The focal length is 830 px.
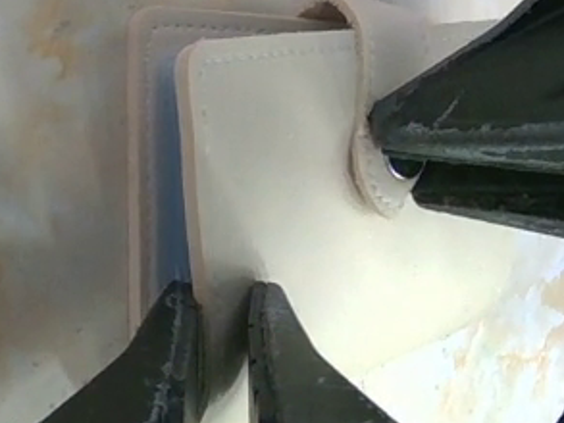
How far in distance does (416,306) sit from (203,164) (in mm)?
75

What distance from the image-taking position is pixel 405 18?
0.557 feet

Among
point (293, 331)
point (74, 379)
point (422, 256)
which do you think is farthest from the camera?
point (422, 256)

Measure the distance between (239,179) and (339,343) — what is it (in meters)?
0.049

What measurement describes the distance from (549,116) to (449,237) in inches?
2.43

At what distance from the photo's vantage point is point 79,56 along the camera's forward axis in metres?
0.139

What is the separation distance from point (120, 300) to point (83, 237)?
1.5 cm

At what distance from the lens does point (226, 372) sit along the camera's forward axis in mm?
144

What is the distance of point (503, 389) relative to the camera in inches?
10.52

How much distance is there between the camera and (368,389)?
0.212 metres

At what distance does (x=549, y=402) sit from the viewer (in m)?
0.294

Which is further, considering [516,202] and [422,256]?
[422,256]

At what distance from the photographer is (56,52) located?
0.136 meters

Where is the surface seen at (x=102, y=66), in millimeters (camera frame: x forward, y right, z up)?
(143, -31, 25)

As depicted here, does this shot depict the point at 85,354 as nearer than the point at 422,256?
Yes

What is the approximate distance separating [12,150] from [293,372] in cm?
6.1

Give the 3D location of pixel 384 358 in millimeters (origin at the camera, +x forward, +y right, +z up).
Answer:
(185, 22, -32)

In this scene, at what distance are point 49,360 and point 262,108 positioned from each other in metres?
0.057

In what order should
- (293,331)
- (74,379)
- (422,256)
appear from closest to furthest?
(293,331)
(74,379)
(422,256)

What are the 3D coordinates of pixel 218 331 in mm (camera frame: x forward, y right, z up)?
(140, -11, -20)

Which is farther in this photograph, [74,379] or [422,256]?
[422,256]

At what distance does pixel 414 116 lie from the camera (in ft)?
0.497

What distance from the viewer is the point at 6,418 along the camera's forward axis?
0.447 feet
